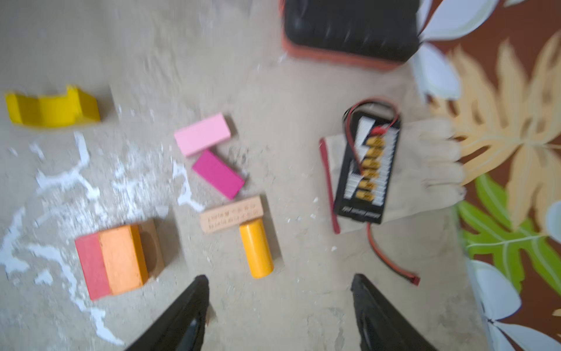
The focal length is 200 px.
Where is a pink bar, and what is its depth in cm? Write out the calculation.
Pixel: (209, 167)
Endpoints: (199, 158), (238, 190)
Size in the image = √((238 − 199)² + (190 − 158)²) = 50 px
Physical size ≈ 5.8 cm
Depth = focal length × physical size ÷ size in the image = 200 × 5.8 ÷ 50 = 23.2 cm
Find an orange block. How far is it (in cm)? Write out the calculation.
Pixel: (119, 240)
Endpoints: (117, 227), (130, 290)
Size in the image = √((130 − 117)² + (290 − 227)²) = 64 px
Physical size ≈ 5.7 cm
Depth = focal length × physical size ÷ size in the image = 200 × 5.7 ÷ 64 = 17.8 cm
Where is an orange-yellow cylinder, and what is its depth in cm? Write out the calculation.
Pixel: (252, 229)
Endpoints: (249, 220), (264, 276)
Size in the image = √((264 − 249)² + (276 − 220)²) = 58 px
Physical size ≈ 6.5 cm
Depth = focal length × physical size ÷ size in the image = 200 × 6.5 ÷ 58 = 22.4 cm
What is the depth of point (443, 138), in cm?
32.7
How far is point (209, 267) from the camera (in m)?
0.247
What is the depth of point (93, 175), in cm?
22.2
